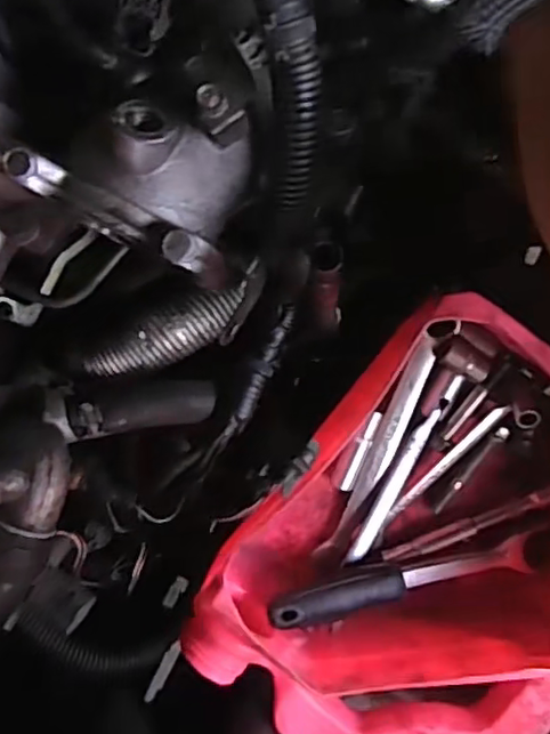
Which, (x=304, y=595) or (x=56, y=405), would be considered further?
(x=304, y=595)

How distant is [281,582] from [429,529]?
0.111 meters

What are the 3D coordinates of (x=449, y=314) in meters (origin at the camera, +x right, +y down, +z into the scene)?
(0.093, -0.028, 0.381)

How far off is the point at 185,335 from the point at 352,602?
197mm

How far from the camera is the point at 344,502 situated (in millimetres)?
482

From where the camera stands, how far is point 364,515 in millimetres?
479

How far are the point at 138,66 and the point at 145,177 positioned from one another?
0.056 meters

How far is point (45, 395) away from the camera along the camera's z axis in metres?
0.390

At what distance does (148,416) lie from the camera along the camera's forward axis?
1.313 feet

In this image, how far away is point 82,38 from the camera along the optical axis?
0.906ft

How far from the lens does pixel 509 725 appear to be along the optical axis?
423mm

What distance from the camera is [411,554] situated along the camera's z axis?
47.2cm

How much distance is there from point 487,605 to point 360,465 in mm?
130

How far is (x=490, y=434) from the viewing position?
18.25 inches

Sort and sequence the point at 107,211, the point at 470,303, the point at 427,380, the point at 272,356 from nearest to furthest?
1. the point at 107,211
2. the point at 470,303
3. the point at 272,356
4. the point at 427,380

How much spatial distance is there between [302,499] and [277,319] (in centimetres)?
14.2

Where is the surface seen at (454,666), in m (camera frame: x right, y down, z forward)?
(0.104, 0.172, 0.416)

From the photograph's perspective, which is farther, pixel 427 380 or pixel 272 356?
pixel 427 380

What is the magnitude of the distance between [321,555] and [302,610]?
5.1 cm

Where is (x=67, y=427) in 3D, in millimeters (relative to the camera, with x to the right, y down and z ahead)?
(-113, 33, 392)

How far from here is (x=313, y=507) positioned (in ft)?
1.612

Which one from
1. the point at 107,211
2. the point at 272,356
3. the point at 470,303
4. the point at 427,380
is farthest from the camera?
the point at 427,380
